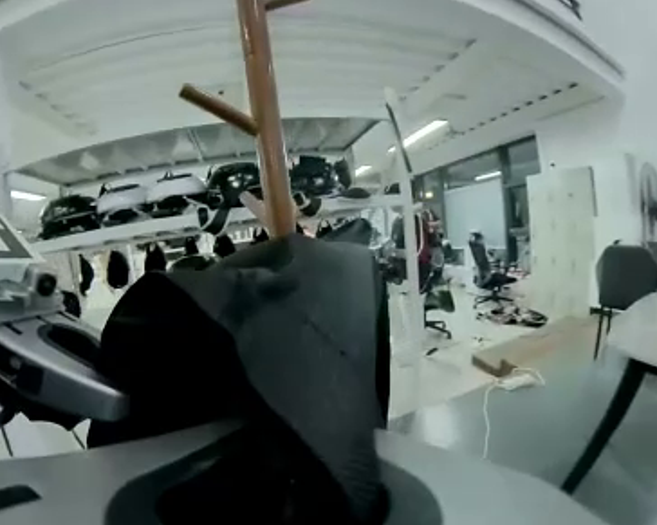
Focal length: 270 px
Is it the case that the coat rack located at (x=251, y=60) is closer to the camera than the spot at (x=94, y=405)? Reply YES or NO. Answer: NO
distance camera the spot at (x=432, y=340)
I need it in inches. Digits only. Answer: 116.9
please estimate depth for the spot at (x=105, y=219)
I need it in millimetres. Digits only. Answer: 984
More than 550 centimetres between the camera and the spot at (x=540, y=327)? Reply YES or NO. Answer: NO
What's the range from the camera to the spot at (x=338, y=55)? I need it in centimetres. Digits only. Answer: 215.2
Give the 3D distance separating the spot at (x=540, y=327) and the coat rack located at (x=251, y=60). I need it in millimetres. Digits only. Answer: 3636
